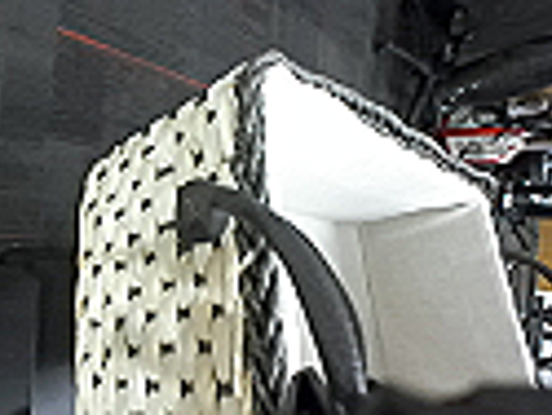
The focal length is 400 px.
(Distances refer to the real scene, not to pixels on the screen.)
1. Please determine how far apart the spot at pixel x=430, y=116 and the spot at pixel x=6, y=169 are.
about 203.2 centimetres
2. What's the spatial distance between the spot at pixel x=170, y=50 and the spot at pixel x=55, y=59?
about 30.1 centimetres
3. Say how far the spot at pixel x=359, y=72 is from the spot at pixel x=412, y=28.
about 63.9 centimetres
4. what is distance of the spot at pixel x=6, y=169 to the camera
about 73.9 centimetres
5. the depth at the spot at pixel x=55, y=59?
about 80.6 centimetres
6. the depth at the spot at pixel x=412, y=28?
about 214.4 centimetres
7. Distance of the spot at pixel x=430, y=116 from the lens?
about 219.8 centimetres
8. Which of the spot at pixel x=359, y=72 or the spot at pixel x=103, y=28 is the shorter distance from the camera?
the spot at pixel x=103, y=28
